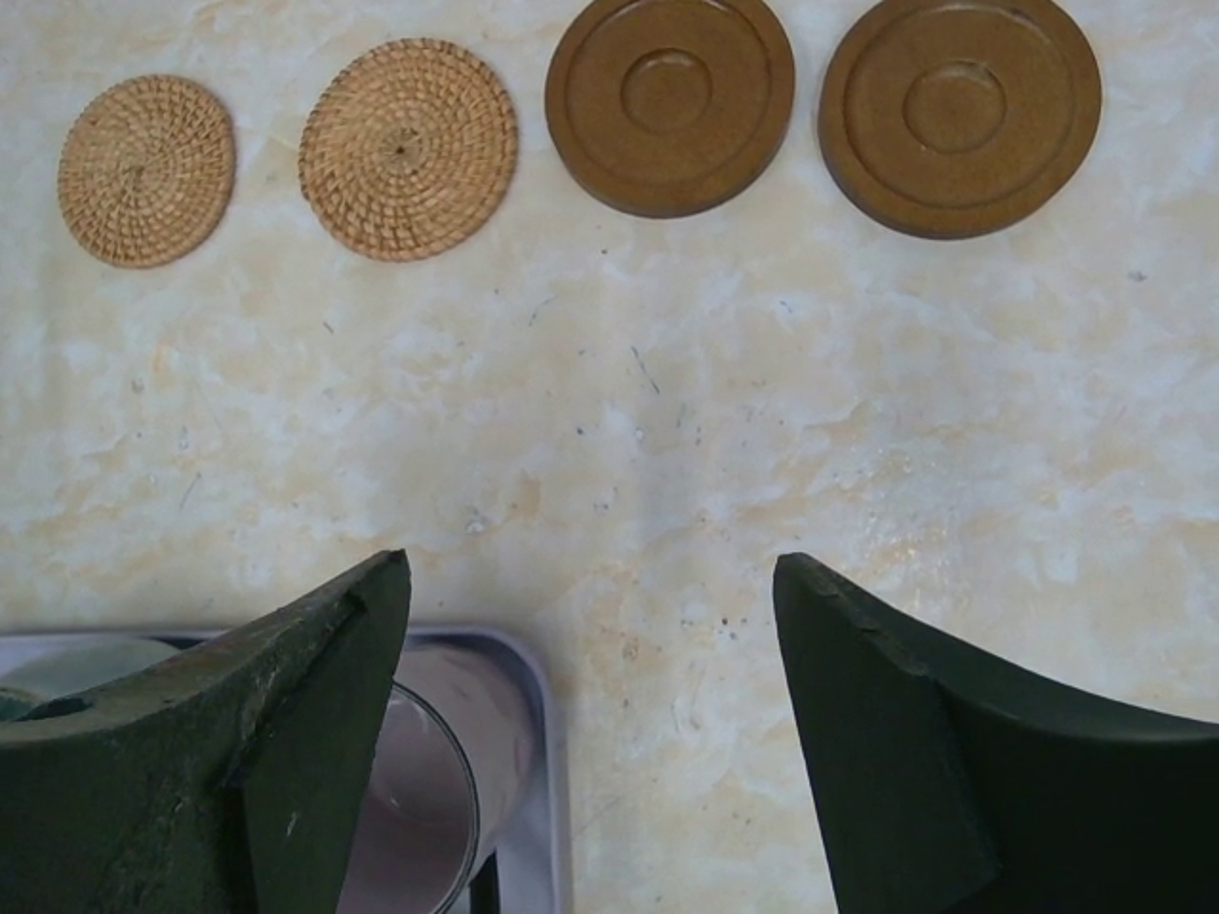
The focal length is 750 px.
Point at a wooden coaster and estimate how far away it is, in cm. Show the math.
Pixel: (959, 119)
Opposite edges: (819, 119), (1098, 119)
Size in the image = 1098 − 819 = 279 px
Actual size ≈ 10.9 cm
Distance = focal length × actual size ÷ size in the image = 750 × 10.9 ÷ 279 = 29.3 cm
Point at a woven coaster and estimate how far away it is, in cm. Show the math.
Pixel: (408, 143)
Opposite edges: (329, 230), (490, 70)
Size in the image = √((490 − 329)² + (230 − 70)²) = 227 px
Actual size ≈ 10.5 cm
Distance = focal length × actual size ÷ size in the image = 750 × 10.5 ÷ 227 = 34.7 cm
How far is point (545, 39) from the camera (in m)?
0.345
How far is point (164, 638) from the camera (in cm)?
34.5
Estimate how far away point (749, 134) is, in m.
0.316
